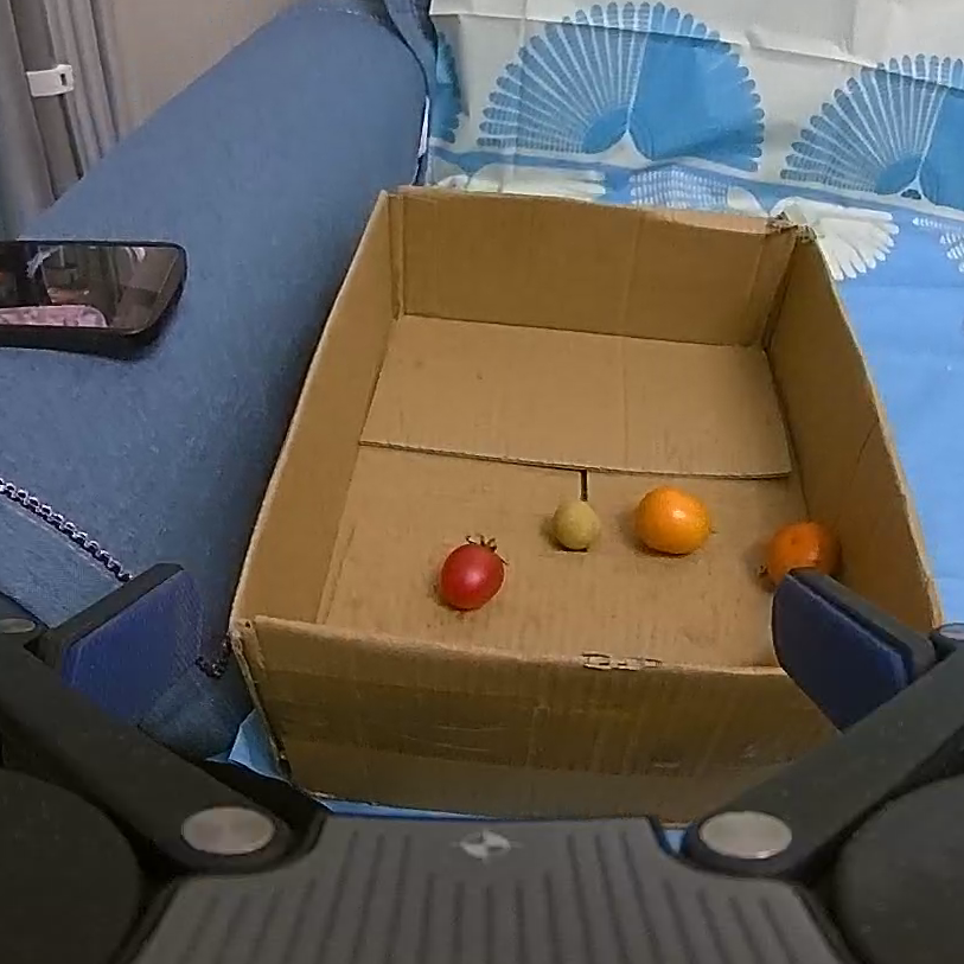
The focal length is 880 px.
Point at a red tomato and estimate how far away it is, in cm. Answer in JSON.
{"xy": [472, 575], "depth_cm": 43.0}
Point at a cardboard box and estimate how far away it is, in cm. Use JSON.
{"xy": [578, 684], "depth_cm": 30.9}
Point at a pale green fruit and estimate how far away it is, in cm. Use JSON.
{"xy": [574, 523], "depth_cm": 46.9}
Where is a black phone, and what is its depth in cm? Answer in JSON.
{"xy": [32, 299], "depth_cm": 38.8}
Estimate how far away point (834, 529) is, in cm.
44.7
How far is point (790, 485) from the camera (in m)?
0.512
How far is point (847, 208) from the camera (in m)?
0.812
